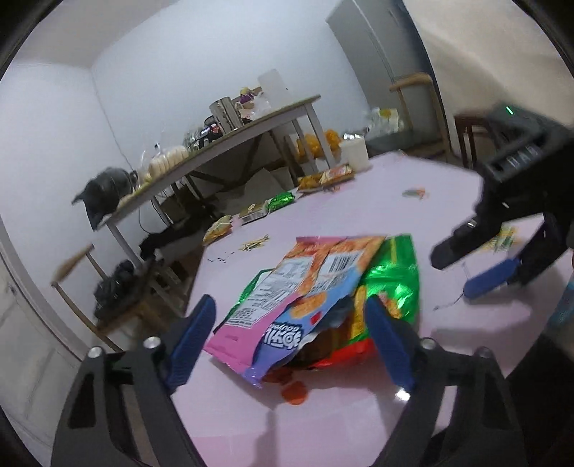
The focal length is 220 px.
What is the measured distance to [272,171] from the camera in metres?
1.445

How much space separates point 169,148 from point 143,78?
1667 millimetres

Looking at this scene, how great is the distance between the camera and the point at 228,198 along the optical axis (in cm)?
141.2

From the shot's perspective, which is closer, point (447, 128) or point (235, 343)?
point (235, 343)

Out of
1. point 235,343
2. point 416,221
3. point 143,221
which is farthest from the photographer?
point 143,221

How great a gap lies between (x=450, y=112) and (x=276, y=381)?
201.4cm

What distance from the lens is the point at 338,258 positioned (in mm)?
230

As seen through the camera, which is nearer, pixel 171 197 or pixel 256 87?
pixel 171 197

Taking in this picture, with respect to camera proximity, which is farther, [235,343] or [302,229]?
[302,229]

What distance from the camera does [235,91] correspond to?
5.694 feet

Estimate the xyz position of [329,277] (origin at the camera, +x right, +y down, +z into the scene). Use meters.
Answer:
(0.040, 0.042, 0.204)

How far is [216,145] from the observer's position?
0.769 meters

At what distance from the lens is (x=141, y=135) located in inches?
70.02

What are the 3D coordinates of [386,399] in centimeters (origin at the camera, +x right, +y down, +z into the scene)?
(7.2, 11.7, 11.3)

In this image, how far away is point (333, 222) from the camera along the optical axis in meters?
0.376

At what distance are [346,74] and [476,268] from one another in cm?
228.3

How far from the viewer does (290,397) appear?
0.146 meters

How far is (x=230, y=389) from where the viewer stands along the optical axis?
17.1 cm

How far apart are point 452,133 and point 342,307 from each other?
1977mm

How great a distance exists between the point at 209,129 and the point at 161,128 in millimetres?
1157

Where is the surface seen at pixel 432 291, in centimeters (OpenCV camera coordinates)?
(13.9, 5.4, 17.3)

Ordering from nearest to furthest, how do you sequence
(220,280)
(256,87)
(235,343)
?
(235,343) < (220,280) < (256,87)

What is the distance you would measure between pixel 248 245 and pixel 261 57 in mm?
2061
